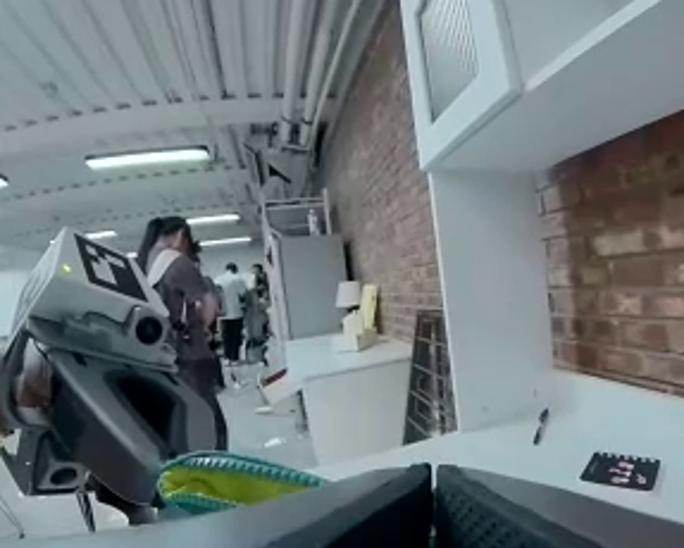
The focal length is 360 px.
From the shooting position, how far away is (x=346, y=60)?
227.9 cm

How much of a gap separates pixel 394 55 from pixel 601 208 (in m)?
1.419

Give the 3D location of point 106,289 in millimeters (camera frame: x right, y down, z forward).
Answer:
(-149, 8, 220)

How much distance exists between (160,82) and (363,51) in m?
1.878

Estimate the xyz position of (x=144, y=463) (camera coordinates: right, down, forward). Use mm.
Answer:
(-85, 75, 135)

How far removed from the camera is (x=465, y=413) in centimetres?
62.8

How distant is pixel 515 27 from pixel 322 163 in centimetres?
364.5

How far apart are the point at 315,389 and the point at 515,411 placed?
955 mm

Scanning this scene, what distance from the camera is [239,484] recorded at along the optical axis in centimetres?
12.3

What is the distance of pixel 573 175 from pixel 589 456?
0.554m

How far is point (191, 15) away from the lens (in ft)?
7.054

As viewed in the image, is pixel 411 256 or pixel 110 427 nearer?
pixel 110 427

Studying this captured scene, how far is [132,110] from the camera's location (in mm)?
3243

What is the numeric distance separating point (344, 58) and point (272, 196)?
2308 mm

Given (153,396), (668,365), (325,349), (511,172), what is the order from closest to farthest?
1. (153,396)
2. (668,365)
3. (511,172)
4. (325,349)

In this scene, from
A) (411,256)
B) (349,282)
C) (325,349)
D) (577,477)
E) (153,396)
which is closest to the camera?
(153,396)

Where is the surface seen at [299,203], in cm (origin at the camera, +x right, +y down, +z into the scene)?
(-41.6, -66.7, 350.4)

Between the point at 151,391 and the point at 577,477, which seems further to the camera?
the point at 577,477

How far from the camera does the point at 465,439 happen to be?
0.592 m

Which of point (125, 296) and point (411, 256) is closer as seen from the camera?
point (125, 296)

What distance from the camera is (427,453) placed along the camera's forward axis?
0.569 meters

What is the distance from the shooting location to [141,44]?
2388mm

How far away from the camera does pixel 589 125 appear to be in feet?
1.415
